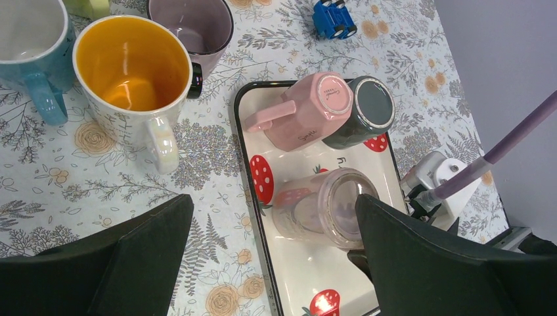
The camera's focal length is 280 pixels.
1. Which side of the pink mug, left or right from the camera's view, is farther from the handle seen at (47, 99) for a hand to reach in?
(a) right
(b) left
a
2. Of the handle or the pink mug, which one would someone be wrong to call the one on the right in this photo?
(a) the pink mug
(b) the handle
b
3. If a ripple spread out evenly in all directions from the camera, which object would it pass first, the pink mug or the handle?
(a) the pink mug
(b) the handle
b
